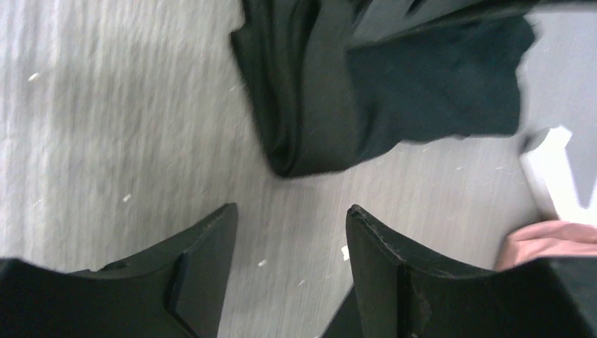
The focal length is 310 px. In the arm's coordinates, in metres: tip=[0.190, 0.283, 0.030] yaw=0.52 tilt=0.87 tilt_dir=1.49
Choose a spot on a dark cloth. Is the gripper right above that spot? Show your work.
Dark cloth: pixel (422, 88)
Where the gripper would land: (269, 201)
Gap right in the image: about 0.091 m
Gap up in the image: about 0.061 m
Image right, in the arm's axes = (cos(yaw), sin(yaw)) = (cos(0.52), sin(0.52)) = (0.868, 0.497)
Image up, in the arm's axes = (-sin(yaw), cos(yaw)) = (-0.497, 0.868)
Move = gap right * image right + gap up * image up = 0.091 * (0.868, 0.497) + 0.061 * (-0.497, 0.868) = (0.049, 0.098) m
Goal = tip + move = (0.190, 0.283) + (0.049, 0.098) = (0.239, 0.381) m
Length of the move = sqrt(0.049^2 + 0.098^2) = 0.110 m
Lined up (within 0.02 m)? 0.110 >= 0.02, so no
